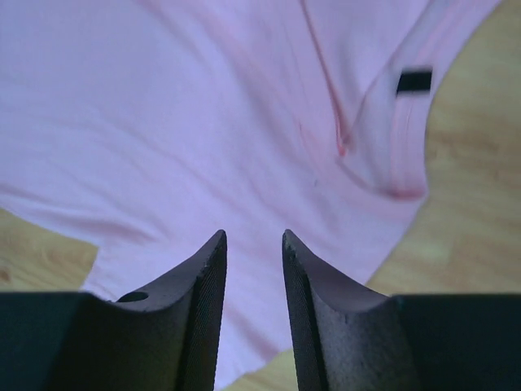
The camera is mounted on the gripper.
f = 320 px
<question>Should a person facing the camera turn left to look at the black tag at column 413, row 81?</question>
<answer>yes</answer>
<question>If the pink cloth at column 164, row 124 must leave the photo by the nearest side, which way does it travel, right or left?</question>
<answer>left</answer>
